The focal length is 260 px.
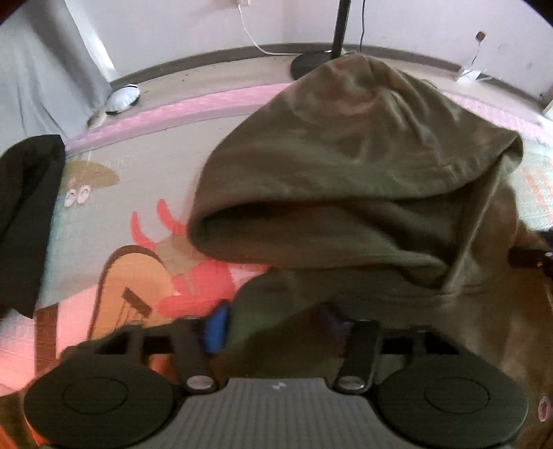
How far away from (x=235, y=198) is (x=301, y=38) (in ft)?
3.65

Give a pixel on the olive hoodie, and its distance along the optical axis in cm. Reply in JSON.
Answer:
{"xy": [345, 165], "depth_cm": 16.0}

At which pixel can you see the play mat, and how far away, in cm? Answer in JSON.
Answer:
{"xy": [121, 207], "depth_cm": 18.9}

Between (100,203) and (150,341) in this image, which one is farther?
(100,203)

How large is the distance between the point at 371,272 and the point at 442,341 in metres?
0.08

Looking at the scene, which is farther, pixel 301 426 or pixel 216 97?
pixel 216 97

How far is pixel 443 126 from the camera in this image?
0.639ft

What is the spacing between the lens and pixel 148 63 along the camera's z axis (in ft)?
2.67

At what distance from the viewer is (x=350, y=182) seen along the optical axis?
0.15 metres

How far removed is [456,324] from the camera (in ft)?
0.44

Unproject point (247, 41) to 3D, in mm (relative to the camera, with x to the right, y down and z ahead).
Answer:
(-128, -837, 835)

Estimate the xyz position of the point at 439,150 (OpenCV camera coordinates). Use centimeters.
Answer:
(13.7, -8.0, 18.1)

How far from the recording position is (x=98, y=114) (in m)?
0.77

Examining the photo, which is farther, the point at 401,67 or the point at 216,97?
the point at 401,67

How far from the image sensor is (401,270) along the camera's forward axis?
144mm

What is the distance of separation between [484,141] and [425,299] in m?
0.17

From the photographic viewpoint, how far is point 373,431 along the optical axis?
4.0 cm

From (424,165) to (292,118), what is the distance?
11.1 centimetres

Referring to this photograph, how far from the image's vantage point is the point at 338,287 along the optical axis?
14.4cm
